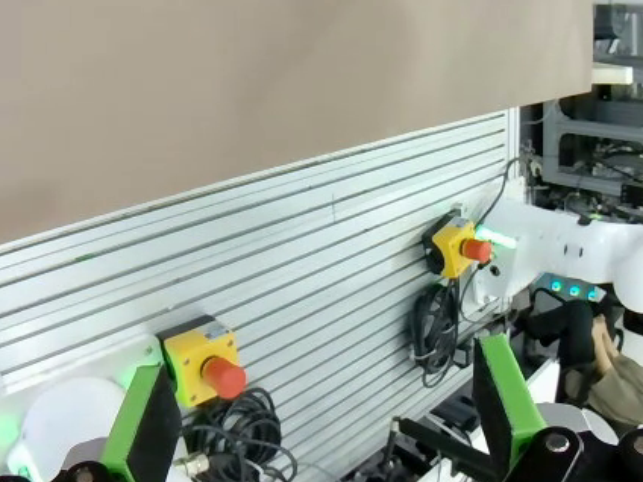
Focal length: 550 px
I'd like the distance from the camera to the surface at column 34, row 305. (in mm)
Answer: Approx. 502 millimeters
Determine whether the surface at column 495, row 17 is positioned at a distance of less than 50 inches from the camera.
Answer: Yes
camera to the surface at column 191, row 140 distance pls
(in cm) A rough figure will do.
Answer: Approx. 43 centimeters
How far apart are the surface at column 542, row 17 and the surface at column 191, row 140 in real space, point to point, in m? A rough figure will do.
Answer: Approx. 0.64 meters
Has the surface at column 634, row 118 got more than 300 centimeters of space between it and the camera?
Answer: No
